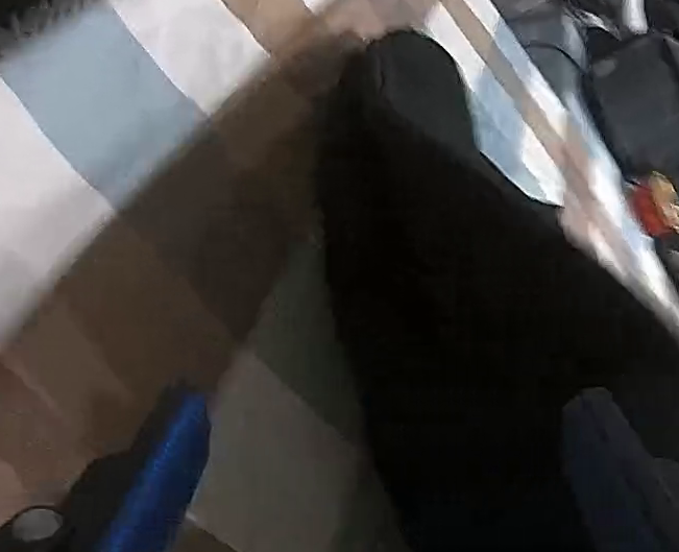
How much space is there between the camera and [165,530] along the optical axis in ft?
0.311

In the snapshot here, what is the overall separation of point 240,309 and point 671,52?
3.959 ft

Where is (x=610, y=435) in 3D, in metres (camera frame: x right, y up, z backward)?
(0.042, -0.025, -0.092)

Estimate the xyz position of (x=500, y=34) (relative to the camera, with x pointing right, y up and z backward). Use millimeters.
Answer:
(171, 259, -648)

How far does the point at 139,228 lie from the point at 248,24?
0.154m

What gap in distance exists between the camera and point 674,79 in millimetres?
1115

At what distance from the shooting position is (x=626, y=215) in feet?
2.705

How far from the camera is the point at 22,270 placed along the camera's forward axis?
20.7 centimetres

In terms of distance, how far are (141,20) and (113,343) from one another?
15.9 cm

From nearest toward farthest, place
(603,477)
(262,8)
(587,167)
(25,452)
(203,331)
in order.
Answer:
1. (603,477)
2. (25,452)
3. (203,331)
4. (262,8)
5. (587,167)

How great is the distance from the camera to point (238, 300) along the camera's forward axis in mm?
281

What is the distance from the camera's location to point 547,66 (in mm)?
1264

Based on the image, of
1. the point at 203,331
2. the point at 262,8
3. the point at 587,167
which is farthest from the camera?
the point at 587,167

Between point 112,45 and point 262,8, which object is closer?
point 112,45

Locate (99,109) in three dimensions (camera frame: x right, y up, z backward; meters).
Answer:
(-0.102, 0.069, -0.254)

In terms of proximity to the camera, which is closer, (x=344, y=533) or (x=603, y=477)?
(x=603, y=477)

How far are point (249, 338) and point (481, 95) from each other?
354 mm

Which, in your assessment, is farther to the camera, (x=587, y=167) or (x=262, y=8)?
(x=587, y=167)

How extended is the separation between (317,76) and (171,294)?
0.597 ft

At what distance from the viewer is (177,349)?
0.820ft

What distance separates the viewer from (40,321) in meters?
0.208

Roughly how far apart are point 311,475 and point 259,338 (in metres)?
0.065

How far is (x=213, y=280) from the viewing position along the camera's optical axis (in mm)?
275
